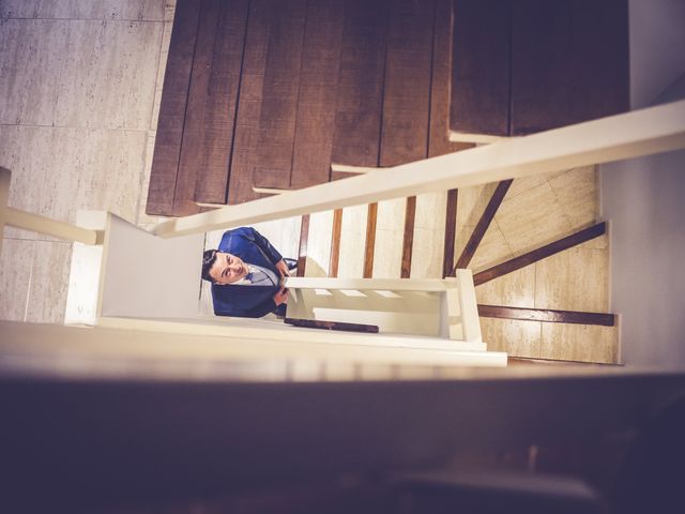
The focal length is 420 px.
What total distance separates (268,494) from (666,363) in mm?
2967

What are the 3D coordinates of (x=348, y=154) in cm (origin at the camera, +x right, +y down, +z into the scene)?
(2, -29, 119)

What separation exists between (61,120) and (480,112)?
3.85 m

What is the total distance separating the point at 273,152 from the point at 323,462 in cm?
122

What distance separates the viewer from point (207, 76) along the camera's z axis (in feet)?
5.07

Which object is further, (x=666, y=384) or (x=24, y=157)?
(x=24, y=157)

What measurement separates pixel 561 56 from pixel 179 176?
4.04 ft

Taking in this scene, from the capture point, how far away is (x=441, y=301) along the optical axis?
194cm

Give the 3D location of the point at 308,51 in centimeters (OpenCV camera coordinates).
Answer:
(-11, -69, 142)

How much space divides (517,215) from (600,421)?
10.6 feet

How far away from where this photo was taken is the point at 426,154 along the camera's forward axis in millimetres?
1203

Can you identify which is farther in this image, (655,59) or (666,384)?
(655,59)

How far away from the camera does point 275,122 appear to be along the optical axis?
1391 mm

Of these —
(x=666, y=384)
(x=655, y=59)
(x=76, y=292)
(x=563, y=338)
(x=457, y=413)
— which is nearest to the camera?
(x=457, y=413)

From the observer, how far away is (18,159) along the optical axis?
139 inches

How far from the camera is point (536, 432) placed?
35cm

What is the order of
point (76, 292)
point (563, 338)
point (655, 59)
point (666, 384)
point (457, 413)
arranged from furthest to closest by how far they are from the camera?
point (563, 338) > point (655, 59) > point (76, 292) > point (666, 384) > point (457, 413)

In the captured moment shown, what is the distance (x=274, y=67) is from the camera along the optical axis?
145 cm

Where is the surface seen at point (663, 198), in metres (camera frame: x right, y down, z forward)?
(1.94, -0.35, 2.55)

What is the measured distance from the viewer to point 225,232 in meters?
3.60

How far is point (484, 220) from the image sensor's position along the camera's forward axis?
3.16 metres

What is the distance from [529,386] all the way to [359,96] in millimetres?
1080
